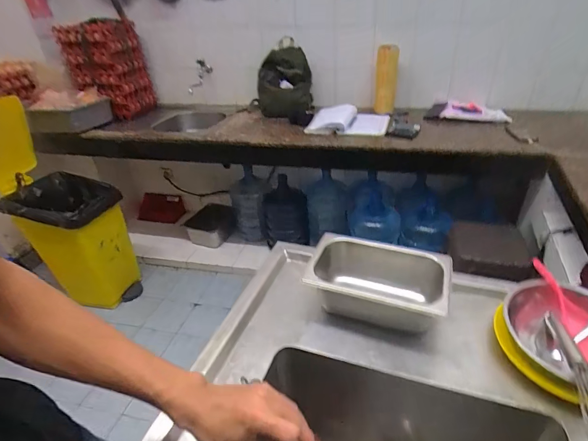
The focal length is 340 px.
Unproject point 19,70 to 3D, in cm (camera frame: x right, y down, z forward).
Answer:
(-142.1, -78.2, 186.8)

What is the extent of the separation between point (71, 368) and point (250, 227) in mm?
1894

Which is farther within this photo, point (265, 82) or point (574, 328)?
point (265, 82)

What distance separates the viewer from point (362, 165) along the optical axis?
1.59 m

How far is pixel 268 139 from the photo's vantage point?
151.5 centimetres

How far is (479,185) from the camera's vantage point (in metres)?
1.55

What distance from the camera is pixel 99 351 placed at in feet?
1.24

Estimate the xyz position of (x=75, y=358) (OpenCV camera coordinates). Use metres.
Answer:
(-0.229, 0.146, 0.374)

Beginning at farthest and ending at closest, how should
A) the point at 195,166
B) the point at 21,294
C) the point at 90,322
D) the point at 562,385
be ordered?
1. the point at 195,166
2. the point at 562,385
3. the point at 90,322
4. the point at 21,294

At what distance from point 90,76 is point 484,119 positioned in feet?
6.72

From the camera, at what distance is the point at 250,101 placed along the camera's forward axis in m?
1.90

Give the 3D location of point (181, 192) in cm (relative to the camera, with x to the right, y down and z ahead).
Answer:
(-80.8, -20.4, 250.4)

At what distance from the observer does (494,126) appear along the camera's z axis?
1.52m

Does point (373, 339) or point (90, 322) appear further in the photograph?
point (373, 339)

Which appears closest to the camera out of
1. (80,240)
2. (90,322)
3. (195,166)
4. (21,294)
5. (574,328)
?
(21,294)

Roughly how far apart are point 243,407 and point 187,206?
229.0 cm

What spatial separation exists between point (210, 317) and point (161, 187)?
1.17m

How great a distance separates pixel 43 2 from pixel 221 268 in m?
1.64

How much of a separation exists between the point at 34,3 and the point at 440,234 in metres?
2.37

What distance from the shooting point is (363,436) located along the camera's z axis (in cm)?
79.4

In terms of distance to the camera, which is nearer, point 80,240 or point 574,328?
point 574,328

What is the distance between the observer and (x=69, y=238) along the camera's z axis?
1.67m

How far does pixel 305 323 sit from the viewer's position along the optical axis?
0.66 meters
